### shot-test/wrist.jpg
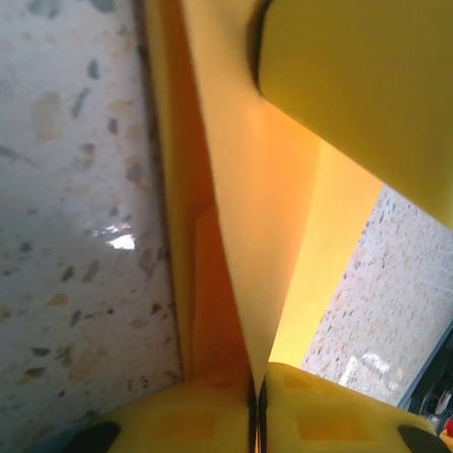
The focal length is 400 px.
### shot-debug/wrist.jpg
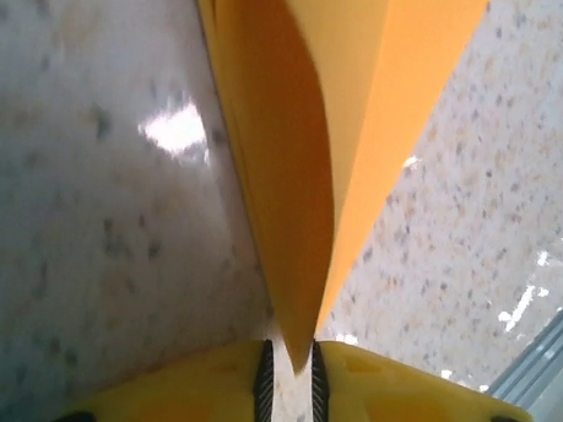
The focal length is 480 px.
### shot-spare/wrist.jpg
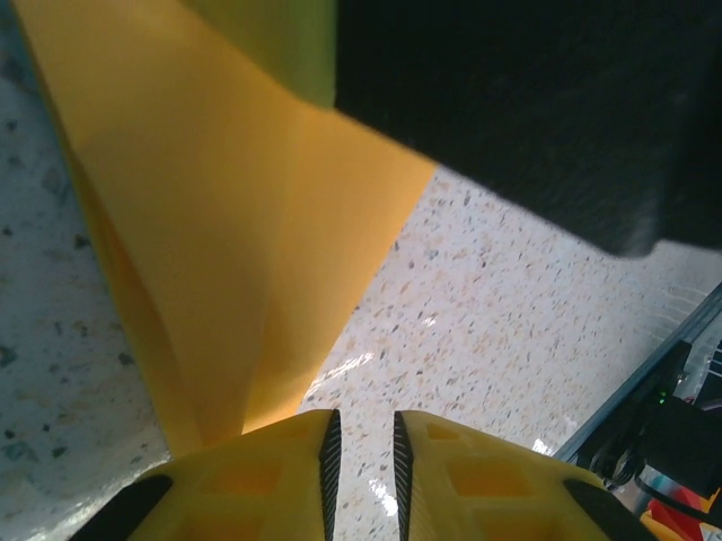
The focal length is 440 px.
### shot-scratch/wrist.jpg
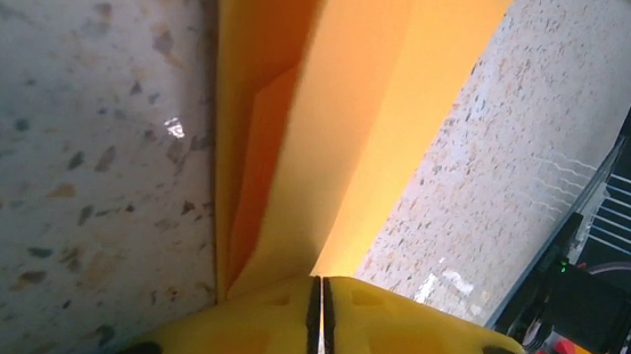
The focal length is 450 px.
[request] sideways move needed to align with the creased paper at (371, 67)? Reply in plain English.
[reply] About 1 cm right.
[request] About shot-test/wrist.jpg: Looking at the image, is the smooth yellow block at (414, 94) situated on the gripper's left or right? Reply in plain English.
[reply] Should be right.
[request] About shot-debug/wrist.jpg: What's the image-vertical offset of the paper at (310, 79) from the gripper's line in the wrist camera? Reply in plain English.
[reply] Shift 6 cm up to line up.
